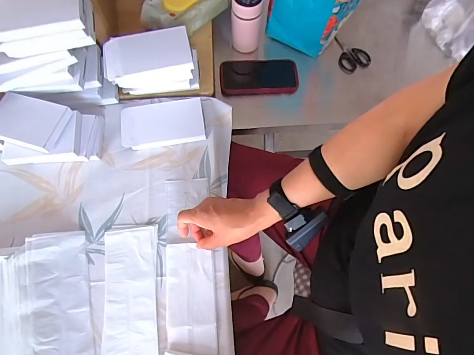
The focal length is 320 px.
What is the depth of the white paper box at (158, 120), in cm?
62.6
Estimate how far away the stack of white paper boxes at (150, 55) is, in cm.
63.3
